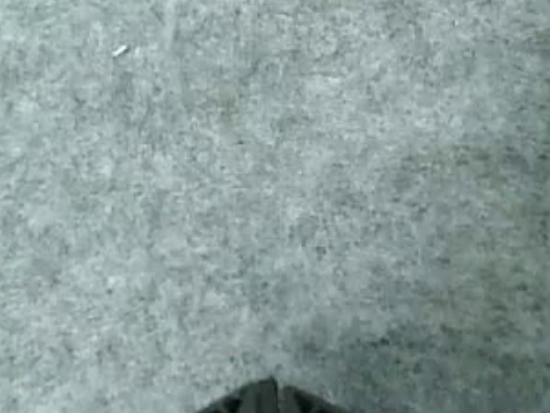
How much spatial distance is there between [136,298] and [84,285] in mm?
11

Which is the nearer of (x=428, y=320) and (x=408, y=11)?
(x=428, y=320)

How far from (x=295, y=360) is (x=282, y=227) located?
28mm

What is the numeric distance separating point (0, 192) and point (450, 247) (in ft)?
0.313

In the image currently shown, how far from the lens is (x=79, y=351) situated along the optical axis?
0.543 ft

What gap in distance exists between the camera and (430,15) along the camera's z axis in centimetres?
17.9

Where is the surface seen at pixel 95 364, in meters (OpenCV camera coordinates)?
(-0.035, 0.031, 0.164)

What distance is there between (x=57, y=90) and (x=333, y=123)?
0.062 m

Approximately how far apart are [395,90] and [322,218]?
0.032m

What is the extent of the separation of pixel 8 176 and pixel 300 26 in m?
0.071

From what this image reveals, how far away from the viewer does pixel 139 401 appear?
16.0cm

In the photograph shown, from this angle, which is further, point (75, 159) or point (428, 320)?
point (75, 159)

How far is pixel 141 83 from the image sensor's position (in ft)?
0.605

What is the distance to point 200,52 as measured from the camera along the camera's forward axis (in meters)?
0.185

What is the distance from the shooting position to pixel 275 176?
0.172m

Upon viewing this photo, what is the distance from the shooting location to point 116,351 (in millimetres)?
164

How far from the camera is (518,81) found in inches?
6.72

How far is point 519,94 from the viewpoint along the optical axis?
170mm

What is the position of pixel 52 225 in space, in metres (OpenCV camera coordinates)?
(-0.046, 0.004, 0.176)

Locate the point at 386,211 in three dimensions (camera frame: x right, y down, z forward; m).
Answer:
(0.023, 0.001, 0.166)
